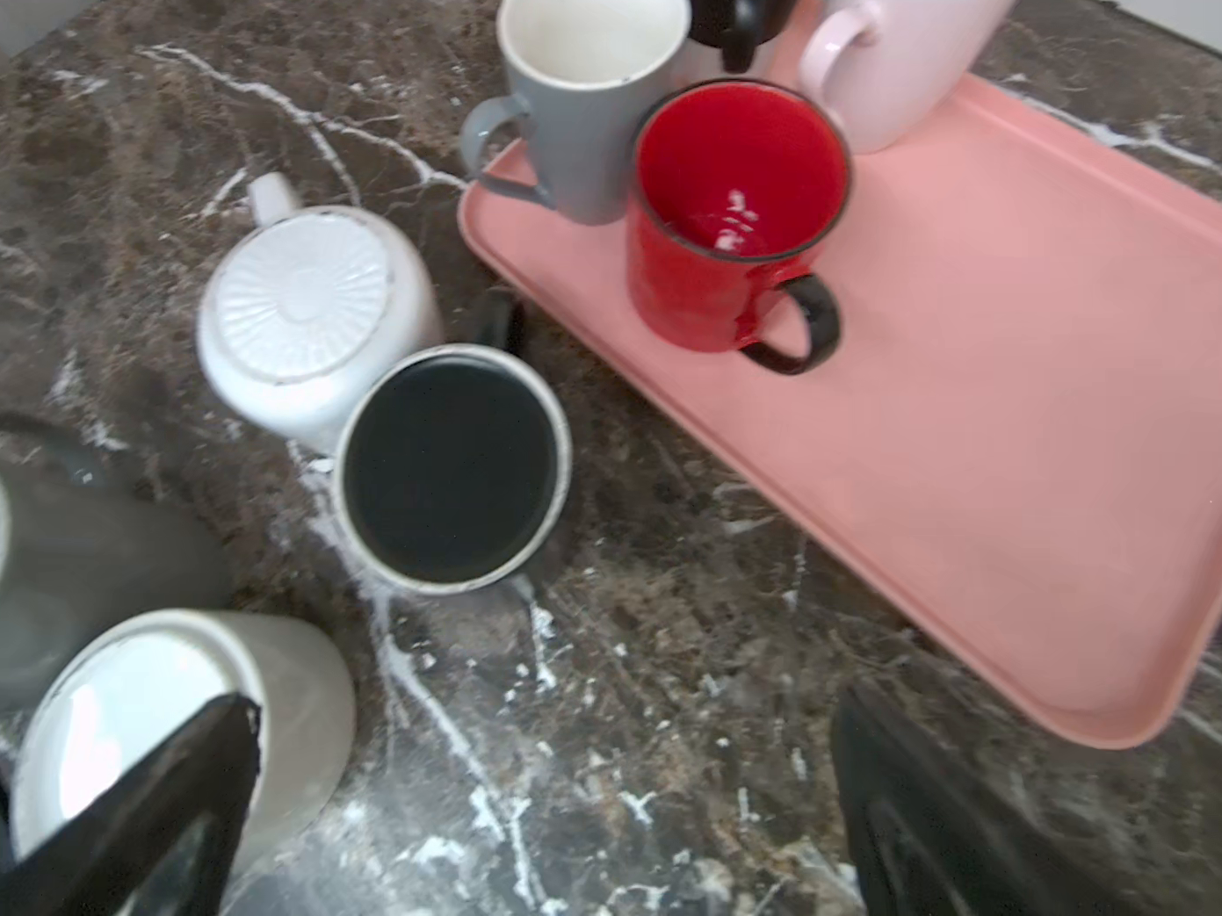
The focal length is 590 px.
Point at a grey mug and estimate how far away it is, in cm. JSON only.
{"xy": [593, 18], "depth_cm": 28.0}
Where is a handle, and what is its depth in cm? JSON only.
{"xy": [500, 109], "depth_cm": 25.4}
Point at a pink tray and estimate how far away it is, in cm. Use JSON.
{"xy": [1032, 452], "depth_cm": 27.3}
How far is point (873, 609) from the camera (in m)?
0.256
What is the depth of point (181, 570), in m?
0.253
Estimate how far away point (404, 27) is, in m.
0.412
